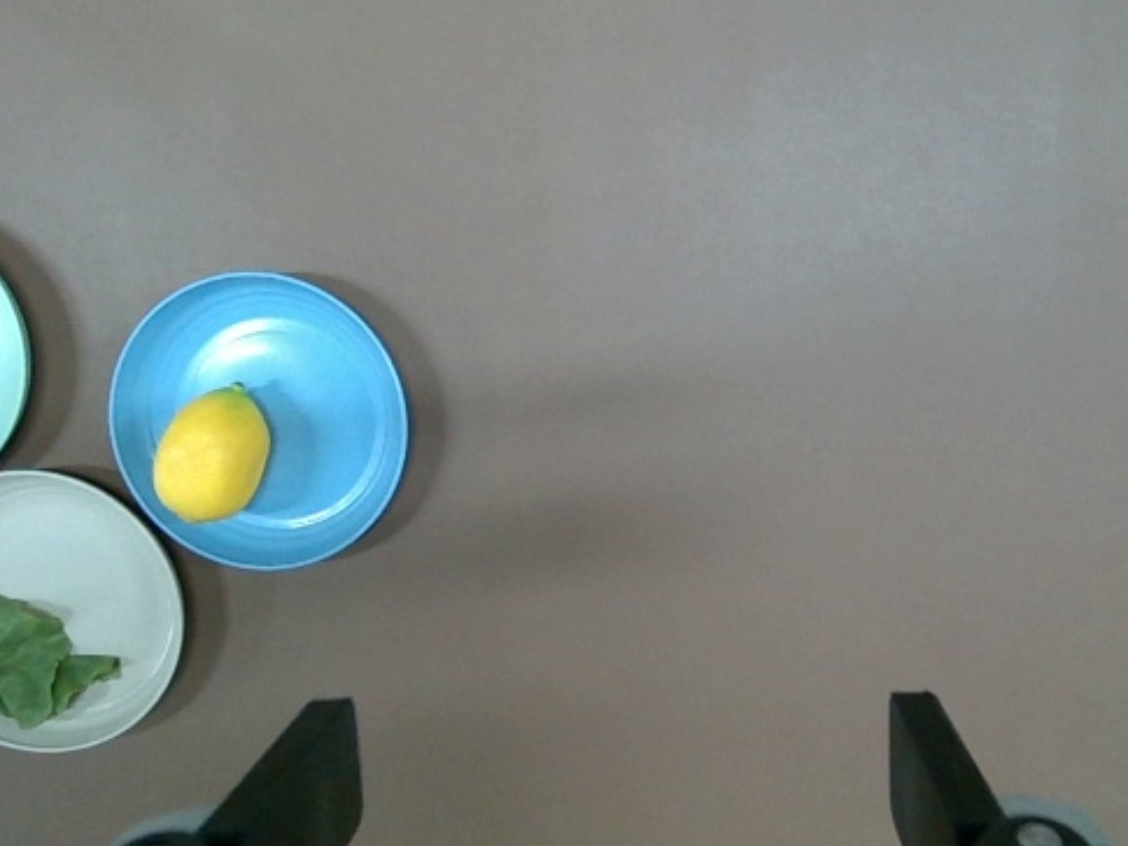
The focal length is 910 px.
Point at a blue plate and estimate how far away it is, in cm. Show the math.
Location: (273, 334)
Edges: (110, 421), (406, 421)
Size in pixels = 406 − 110 = 296 px
Physical size ≈ 19.6 cm
Depth = focal length × physical size / size in pixels = 910 × 19.6 / 296 = 60.3 cm
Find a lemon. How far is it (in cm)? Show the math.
Location: (217, 439)
Edges: (186, 406), (238, 510)
Size in pixels = √((238 − 186)² + (510 − 406)²) = 116 px
Physical size ≈ 7.2 cm
Depth = focal length × physical size / size in pixels = 910 × 7.2 / 116 = 56.5 cm
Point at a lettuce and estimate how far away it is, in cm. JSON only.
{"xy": [5, 649], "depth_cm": 59.9}
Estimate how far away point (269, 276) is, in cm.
57.4
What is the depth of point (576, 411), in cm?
60.5
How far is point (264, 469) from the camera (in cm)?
60.0
